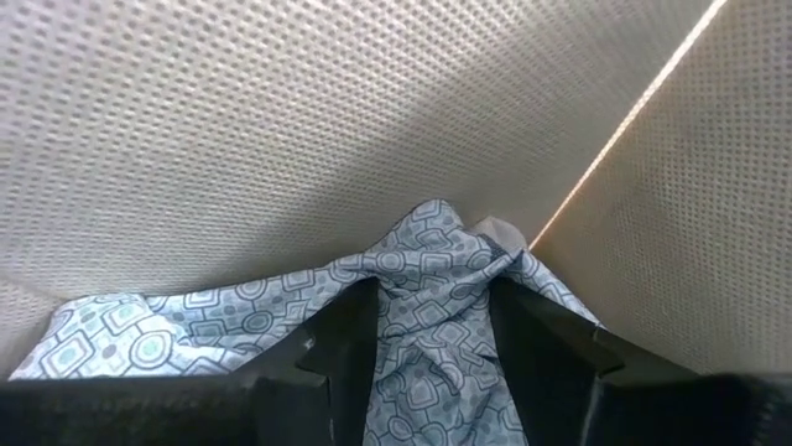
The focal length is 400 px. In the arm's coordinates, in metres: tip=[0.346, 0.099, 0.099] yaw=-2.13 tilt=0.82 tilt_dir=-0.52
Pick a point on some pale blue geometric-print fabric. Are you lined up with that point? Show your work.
Pale blue geometric-print fabric: at (421, 279)
Spot straight below the gripper: (437, 292)
Error right in the image ~ -0.004 m
Error up in the image ~ 0.001 m
Image right, in the arm's axes = (cos(yaw), sin(yaw)) = (cos(-2.13), sin(-2.13)) = (-0.531, -0.848)
Image up, in the arm's axes = (-sin(yaw), cos(yaw)) = (0.848, -0.531)
Move = error right * image right + error up * image up = -0.004 * (-0.531, -0.848) + 0.001 * (0.848, -0.531) = (0.003, 0.003) m
Target = tip + move = (0.346, 0.099) + (0.003, 0.003) = (0.349, 0.102) m
Distance to move = sqrt(0.003**2 + 0.003**2) = 0.004 m
Lined up (within 0.02 m)? 0.004 < 0.02, so yes
